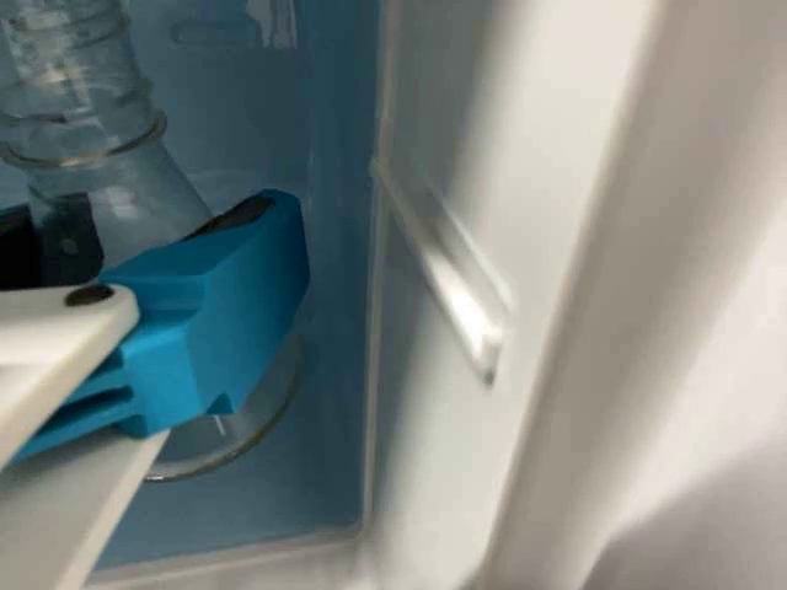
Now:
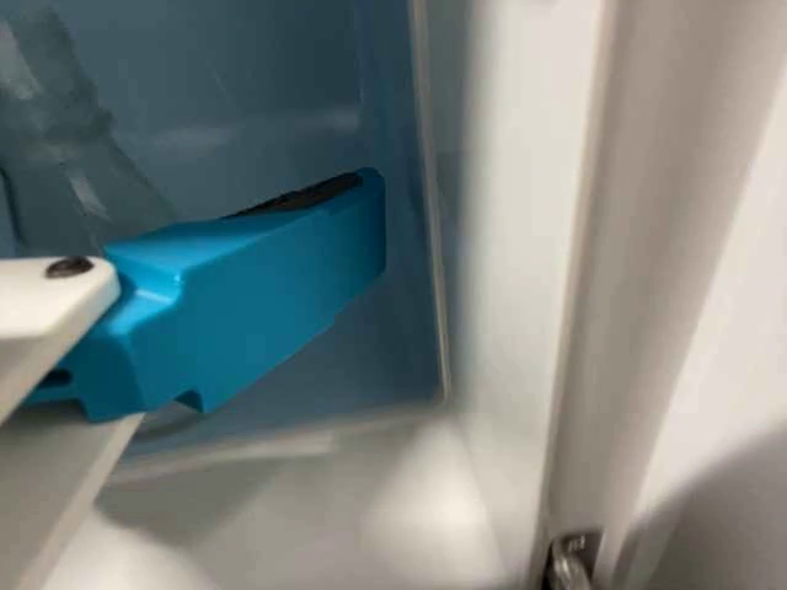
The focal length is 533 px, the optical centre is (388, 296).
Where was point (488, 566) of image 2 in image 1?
out of view
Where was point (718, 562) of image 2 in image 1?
out of view
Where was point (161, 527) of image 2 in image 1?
out of view
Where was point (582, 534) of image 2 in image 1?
out of view
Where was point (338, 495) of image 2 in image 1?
out of view
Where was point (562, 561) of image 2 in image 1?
out of view
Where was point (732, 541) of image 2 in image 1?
out of view
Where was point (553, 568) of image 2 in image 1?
out of view
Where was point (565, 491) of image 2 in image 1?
out of view
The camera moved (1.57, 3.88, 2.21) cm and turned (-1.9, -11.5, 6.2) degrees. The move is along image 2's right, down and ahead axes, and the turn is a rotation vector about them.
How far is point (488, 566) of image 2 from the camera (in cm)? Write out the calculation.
Same point in image 1: out of view, so can't triangulate
Estimated depth ≈ 15.2 cm
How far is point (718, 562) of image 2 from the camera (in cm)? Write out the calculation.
Same point in image 1: out of view, so can't triangulate
Estimated depth ≈ 8.1 cm
